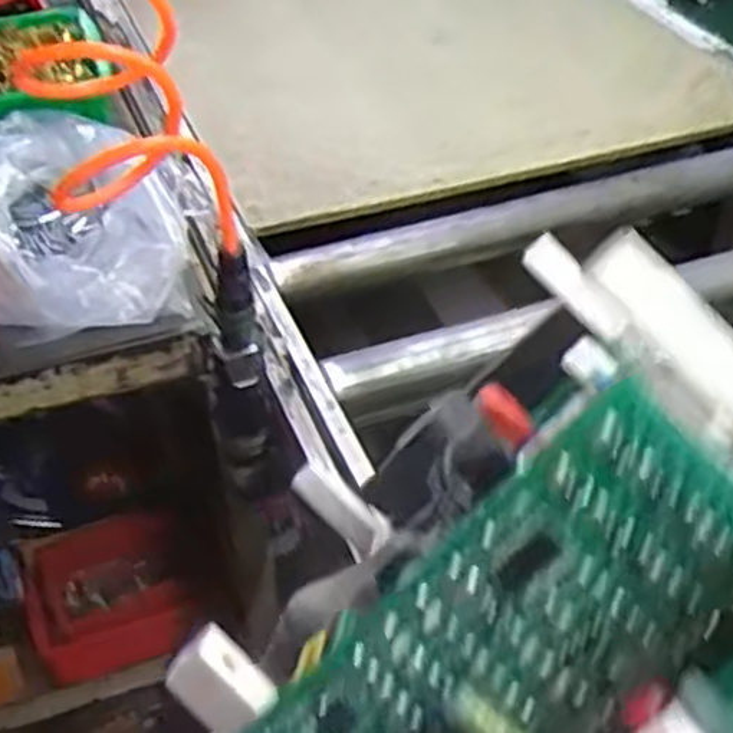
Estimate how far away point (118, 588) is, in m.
1.002
